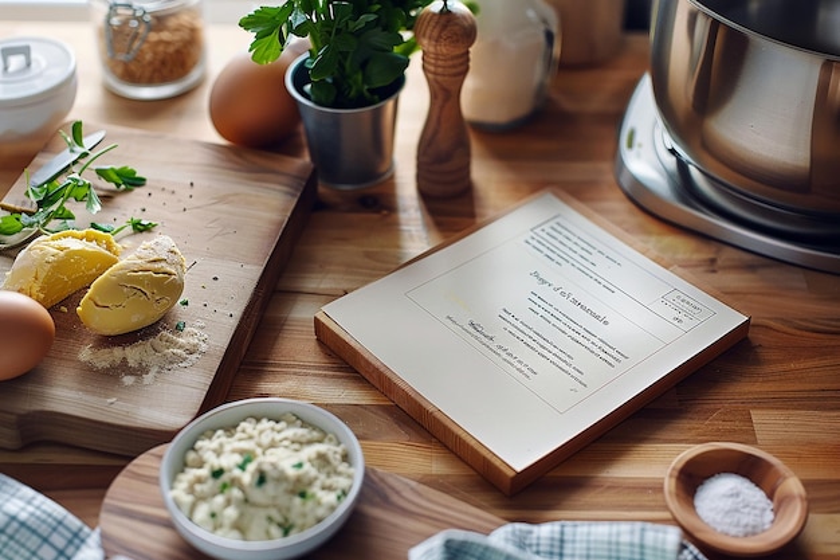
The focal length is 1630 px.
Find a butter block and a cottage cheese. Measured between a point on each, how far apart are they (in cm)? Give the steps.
Butter block: at (136, 289), depth: about 84.6 cm
Cottage cheese: at (263, 478), depth: about 75.0 cm
Gap across the image: about 11.5 cm
Depth gap = 84.6 - 75.0 = 9.6 cm
Straight-line distance = sqrt(gap across the image^2 + depth gap^2) = sqrt(11.5^2 + 9.6^2) = 15.0 cm
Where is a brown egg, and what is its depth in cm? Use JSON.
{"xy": [255, 100], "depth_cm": 98.9}
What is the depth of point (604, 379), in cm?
84.7
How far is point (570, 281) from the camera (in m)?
0.910
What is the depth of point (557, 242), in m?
0.938
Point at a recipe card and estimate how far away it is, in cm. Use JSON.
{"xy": [526, 336], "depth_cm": 87.4}
